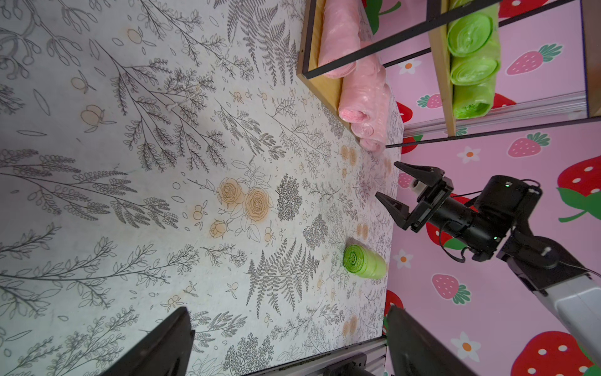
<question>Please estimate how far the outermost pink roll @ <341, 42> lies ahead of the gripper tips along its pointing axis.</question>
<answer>11.8 inches.</answer>
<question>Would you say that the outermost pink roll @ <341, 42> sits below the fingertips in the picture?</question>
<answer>No.</answer>
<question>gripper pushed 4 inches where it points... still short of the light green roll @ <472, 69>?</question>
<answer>Yes.</answer>
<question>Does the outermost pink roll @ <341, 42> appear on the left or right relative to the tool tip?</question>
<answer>Right.</answer>
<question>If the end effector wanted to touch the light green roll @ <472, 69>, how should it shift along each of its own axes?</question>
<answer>Right 9.4 inches, up 4.0 inches and forward 10.1 inches.</answer>
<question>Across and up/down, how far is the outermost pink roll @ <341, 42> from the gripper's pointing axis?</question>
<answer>Right 2.7 inches and up 5.3 inches.</answer>
